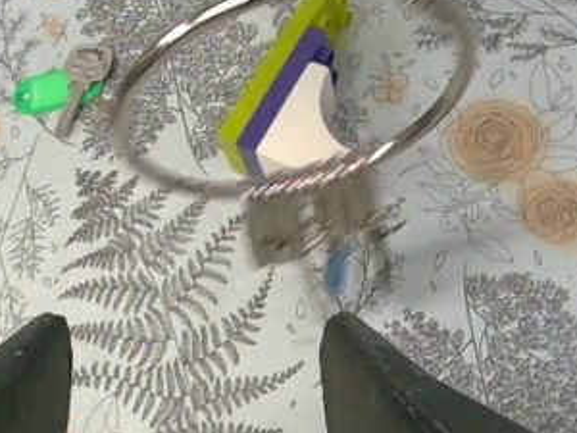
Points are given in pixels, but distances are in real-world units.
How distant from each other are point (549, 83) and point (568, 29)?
0.029 m

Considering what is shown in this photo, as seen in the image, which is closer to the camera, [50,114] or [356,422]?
[356,422]

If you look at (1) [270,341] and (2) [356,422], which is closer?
(2) [356,422]

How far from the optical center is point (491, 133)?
367mm

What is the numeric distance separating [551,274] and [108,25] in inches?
9.75

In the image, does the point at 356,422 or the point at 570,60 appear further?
the point at 570,60

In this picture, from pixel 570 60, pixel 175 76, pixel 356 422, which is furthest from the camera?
pixel 175 76

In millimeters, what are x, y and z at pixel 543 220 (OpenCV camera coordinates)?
(101, 2, 346)

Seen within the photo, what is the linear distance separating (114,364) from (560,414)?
176mm

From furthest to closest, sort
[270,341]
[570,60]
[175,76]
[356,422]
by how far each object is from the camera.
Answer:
[175,76]
[570,60]
[270,341]
[356,422]

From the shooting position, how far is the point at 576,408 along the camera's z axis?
314 mm

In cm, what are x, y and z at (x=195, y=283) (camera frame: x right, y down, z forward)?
(-4.1, 2.9, 35.8)

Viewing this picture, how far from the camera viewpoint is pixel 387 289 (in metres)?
0.344

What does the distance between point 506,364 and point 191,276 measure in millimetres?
133

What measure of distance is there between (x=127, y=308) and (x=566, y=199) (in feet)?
0.615

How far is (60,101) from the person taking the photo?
0.409 metres

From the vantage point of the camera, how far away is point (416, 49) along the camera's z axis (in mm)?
390

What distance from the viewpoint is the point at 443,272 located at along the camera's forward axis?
0.343m

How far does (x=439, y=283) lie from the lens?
34.1 centimetres

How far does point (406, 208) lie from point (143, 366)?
0.129m

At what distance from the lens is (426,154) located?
0.366 metres

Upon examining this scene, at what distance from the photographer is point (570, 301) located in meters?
0.331

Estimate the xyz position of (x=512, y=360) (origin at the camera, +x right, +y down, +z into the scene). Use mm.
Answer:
(84, 55, 324)
